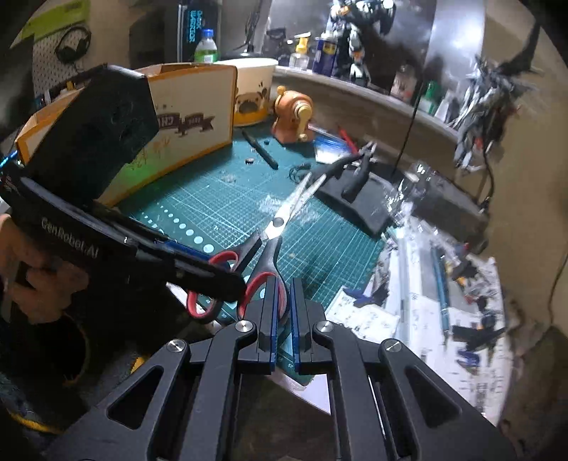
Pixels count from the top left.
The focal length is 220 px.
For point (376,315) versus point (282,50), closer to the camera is point (376,315).
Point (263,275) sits 0.126 m from the camera.
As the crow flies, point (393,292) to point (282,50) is 0.574 m.
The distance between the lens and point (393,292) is 0.201 m.
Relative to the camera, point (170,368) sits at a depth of 0.052 m.
